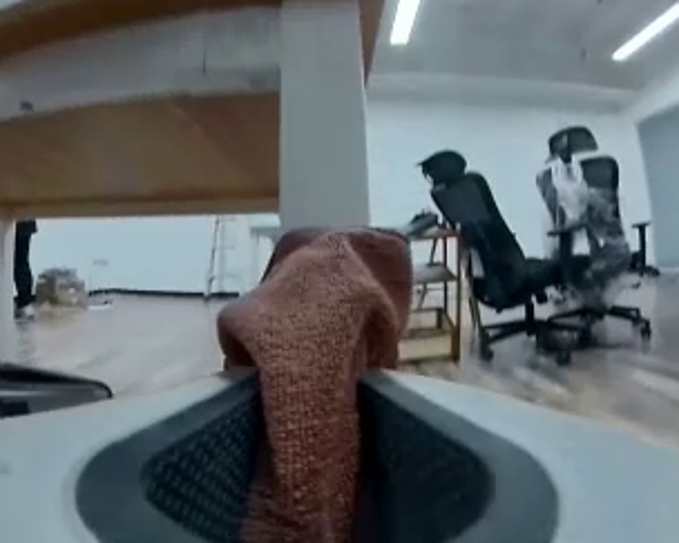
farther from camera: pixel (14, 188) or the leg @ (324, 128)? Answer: Pixel (14, 188).
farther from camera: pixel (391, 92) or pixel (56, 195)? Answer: Pixel (391, 92).
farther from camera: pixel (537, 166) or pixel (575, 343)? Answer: Pixel (537, 166).
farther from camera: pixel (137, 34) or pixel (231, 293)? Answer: Pixel (231, 293).
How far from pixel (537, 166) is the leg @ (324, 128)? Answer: 501.0 cm.
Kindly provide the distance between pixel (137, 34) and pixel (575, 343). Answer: 211.8 cm.
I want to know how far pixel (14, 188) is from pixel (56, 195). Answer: 13.2 cm.
